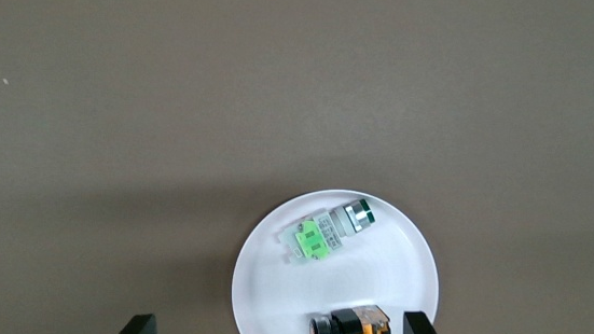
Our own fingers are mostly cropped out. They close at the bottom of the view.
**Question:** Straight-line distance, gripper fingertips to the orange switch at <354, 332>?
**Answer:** 21.0 centimetres

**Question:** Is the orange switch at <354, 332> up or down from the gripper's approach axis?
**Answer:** down

